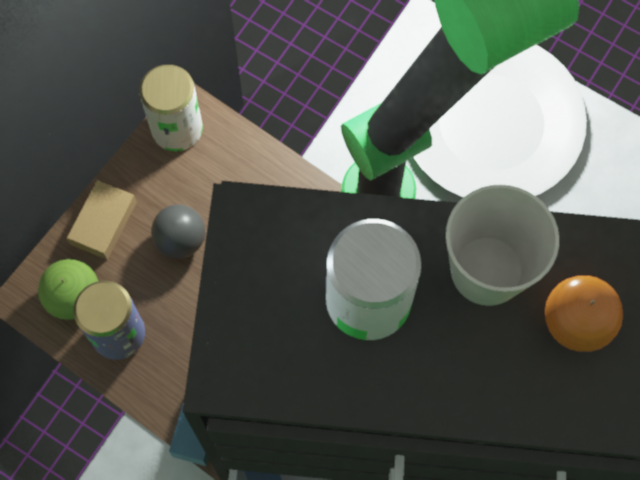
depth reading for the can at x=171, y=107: 1.45 m.
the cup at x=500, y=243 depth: 1.07 m.
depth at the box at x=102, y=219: 1.51 m.
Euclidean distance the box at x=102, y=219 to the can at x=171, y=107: 0.17 m.
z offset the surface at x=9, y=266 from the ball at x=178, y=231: 0.35 m.
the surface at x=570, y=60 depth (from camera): 2.47 m.
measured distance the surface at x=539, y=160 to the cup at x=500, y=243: 0.51 m.
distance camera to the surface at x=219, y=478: 1.43 m.
